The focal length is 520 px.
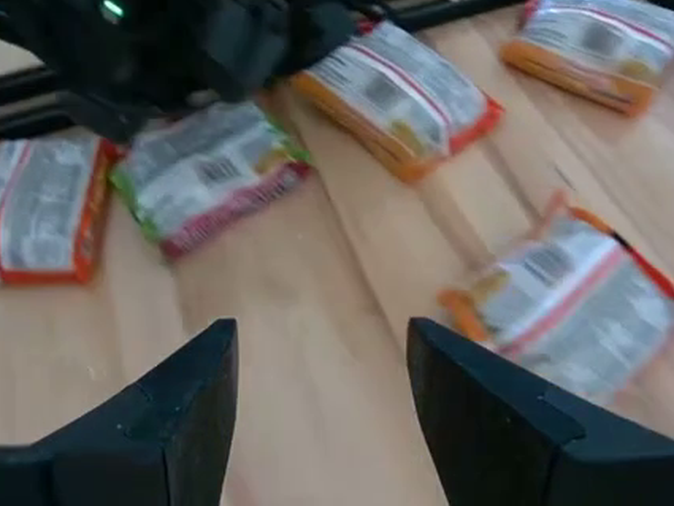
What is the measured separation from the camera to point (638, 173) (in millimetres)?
439

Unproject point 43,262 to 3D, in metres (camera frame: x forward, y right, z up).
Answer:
(0.350, -0.212, -0.007)

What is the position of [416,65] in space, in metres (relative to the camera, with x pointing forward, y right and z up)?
(0.435, 0.065, 0.156)

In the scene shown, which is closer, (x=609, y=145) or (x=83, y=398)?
(x=83, y=398)

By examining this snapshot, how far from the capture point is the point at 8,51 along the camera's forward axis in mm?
481

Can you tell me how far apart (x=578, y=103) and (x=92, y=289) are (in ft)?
1.44

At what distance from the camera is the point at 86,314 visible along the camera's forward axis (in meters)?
0.35

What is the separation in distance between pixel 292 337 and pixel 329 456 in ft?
0.26

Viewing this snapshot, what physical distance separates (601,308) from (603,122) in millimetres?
209

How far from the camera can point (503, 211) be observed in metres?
0.41

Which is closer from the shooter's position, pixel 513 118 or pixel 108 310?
pixel 108 310

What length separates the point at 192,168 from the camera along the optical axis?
379 mm

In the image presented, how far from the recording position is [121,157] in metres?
0.41

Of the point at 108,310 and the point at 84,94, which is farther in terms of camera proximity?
the point at 108,310

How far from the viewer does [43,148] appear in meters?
0.39

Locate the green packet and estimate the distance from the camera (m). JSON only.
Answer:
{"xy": [213, 175], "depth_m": 0.379}

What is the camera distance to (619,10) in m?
0.47

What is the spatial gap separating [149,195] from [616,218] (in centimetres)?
35.5
